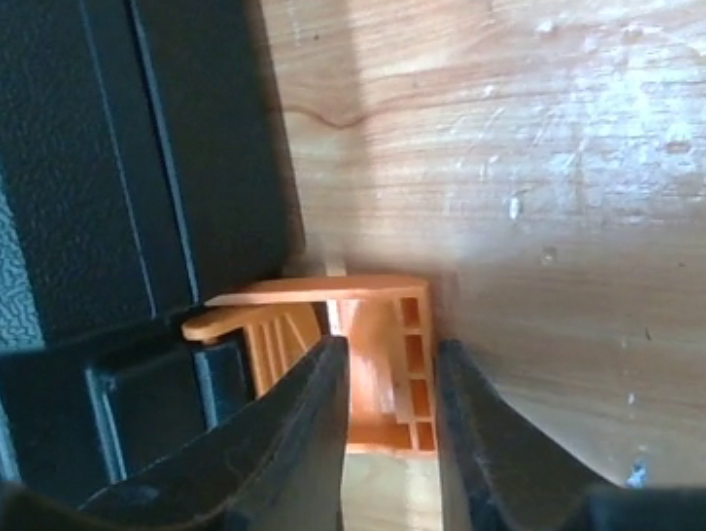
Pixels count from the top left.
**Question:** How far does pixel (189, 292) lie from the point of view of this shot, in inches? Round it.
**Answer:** I'd say 6 in.

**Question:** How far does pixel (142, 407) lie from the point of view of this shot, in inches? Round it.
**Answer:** I'd say 6 in.

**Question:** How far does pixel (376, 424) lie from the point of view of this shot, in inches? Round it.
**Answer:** I'd say 6 in.

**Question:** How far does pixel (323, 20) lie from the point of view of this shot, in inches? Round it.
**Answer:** I'd say 6 in.

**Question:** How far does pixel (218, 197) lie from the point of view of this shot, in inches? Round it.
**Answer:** I'd say 6 in.

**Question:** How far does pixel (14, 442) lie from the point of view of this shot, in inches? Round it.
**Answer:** I'd say 6 in.

